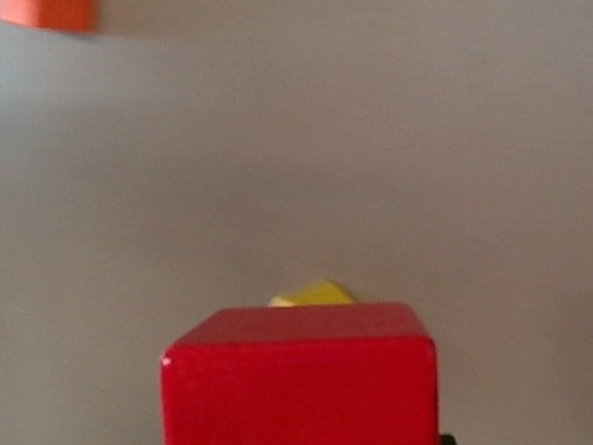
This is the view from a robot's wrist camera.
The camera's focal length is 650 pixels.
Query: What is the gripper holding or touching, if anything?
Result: It seems to be holding the red block at the bottom of the view, though the gripper's jaws can't be clearly seen.
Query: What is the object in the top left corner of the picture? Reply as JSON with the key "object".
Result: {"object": "orange block"}
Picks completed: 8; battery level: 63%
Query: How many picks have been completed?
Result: 8 picks
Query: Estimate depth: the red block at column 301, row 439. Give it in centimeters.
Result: 11.3
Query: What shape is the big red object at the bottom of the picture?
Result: It is a box shape with flat faces and slightly rounded edges.
